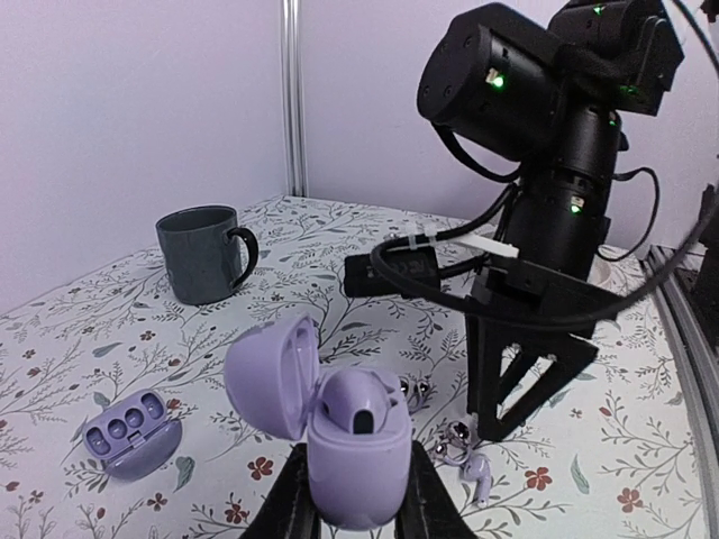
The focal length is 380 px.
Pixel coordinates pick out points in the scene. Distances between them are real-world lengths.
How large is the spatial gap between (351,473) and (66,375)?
0.339 metres

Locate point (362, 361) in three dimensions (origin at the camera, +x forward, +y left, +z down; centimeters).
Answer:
(30.5, -0.5, 7.9)

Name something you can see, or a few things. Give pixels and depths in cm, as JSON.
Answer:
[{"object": "charging case", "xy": [357, 444], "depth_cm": 6.0}]

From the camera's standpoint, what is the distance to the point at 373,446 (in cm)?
6.0

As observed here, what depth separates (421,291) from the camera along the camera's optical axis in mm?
186

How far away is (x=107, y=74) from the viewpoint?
421mm

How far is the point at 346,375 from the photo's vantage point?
7.2 cm

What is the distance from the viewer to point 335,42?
0.681 meters

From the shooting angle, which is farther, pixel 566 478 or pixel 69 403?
pixel 69 403

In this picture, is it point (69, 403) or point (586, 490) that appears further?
point (69, 403)

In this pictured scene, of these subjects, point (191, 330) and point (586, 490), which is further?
point (191, 330)

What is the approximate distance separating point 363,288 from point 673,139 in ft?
2.012

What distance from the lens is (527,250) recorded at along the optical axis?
189 mm

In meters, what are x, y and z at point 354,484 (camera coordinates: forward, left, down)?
(0.060, 0.000, 0.039)

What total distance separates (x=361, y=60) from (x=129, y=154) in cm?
45.6

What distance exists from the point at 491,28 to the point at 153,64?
1.774 ft

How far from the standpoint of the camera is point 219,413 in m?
0.247

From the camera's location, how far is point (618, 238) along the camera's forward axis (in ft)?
1.860
